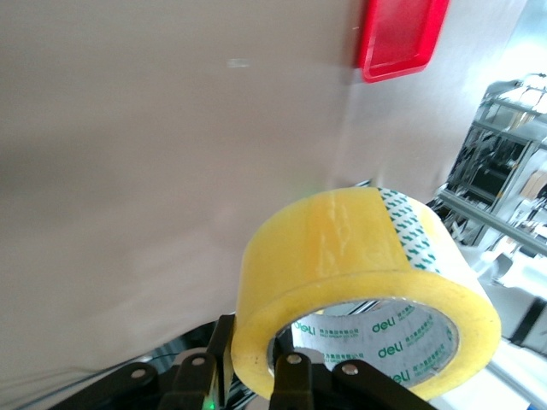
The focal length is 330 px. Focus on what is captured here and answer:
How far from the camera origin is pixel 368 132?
85.7 cm

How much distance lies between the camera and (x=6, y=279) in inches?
18.46

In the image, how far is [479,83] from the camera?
112.9 centimetres

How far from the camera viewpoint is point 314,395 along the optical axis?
10.6cm

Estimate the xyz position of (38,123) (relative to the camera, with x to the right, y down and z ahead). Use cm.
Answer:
(-28.7, -10.3, 39.6)

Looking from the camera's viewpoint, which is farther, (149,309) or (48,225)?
(149,309)

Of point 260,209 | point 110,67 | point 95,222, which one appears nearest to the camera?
point 110,67

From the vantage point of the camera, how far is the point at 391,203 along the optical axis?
5.16 inches

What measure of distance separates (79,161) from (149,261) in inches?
9.33

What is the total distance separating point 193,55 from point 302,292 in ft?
1.496

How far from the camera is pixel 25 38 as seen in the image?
0.350 meters

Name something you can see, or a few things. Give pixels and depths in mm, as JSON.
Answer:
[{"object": "tape", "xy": [363, 291], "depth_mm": 108}]

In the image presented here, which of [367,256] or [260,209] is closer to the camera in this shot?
[367,256]

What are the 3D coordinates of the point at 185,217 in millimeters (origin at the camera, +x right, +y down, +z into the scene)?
(-169, 16, 618)

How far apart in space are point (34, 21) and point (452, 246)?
0.446 meters

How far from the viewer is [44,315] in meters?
0.536

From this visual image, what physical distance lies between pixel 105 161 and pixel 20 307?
0.874 feet

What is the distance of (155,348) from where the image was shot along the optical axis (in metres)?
0.766
